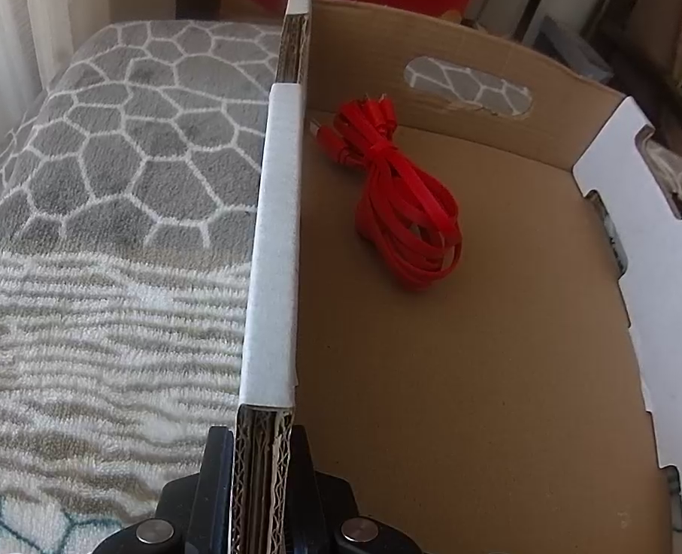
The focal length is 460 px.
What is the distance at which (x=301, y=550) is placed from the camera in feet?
0.23

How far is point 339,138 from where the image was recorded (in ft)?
0.59

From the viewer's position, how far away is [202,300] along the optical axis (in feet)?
0.48

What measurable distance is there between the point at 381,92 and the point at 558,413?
15.6 cm

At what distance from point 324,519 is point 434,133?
195 mm

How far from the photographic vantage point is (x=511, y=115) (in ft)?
0.71

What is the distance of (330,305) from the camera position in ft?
0.50

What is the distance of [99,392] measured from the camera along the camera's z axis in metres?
0.12

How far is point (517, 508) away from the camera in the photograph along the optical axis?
13.0 cm

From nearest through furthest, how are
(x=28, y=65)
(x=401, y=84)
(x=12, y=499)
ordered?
(x=12, y=499) → (x=401, y=84) → (x=28, y=65)

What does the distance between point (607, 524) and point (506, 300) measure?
0.10 m

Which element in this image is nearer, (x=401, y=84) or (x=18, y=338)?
(x=18, y=338)

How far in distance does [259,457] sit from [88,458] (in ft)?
0.23

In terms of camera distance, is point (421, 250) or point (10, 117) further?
point (10, 117)

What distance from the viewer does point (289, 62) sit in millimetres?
145

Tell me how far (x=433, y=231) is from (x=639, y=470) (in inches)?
5.09

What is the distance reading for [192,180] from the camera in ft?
0.57

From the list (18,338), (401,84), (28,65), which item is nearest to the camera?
(18,338)

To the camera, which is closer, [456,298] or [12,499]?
[12,499]

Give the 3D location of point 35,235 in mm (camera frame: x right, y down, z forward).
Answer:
(-111, -18, 144)

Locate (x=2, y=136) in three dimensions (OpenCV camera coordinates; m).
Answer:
(-0.252, -0.118, 0.276)

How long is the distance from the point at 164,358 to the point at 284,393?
7.5 cm

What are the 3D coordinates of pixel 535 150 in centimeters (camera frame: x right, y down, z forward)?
(10.8, -7.0, 23.3)
